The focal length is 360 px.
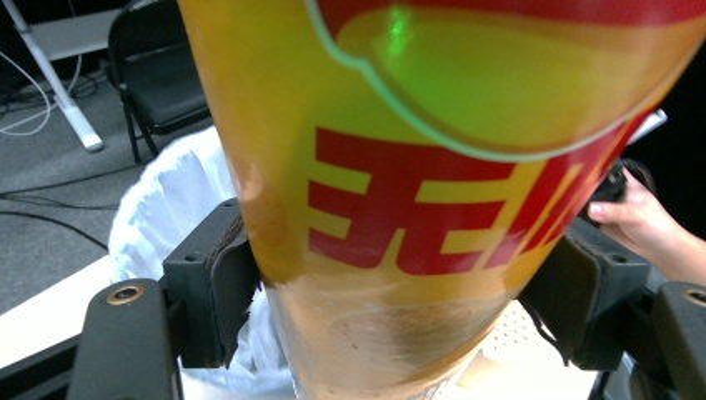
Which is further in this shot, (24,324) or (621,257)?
(24,324)

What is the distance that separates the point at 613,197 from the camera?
41.1 centimetres

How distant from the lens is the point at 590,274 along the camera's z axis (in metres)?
0.07

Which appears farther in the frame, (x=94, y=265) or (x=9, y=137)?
(x=9, y=137)

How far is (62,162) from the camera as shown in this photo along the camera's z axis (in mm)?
1518

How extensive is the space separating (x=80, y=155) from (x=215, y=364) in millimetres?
1884

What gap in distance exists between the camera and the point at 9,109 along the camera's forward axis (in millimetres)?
1700

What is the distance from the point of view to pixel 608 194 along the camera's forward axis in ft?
1.35

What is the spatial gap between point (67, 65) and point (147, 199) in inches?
85.32

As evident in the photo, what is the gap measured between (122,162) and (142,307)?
5.813ft

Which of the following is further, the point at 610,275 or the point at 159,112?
the point at 159,112

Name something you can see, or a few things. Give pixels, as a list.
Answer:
- yellow can (433,200)

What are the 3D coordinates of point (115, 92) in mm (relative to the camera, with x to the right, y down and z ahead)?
(-1245, -565, 1879)

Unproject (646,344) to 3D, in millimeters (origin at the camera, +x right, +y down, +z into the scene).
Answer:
(55, 27, 67)

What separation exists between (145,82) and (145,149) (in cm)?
48.0

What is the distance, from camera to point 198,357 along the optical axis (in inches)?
2.97

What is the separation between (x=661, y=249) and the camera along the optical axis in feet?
1.35

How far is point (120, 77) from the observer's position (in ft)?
3.32
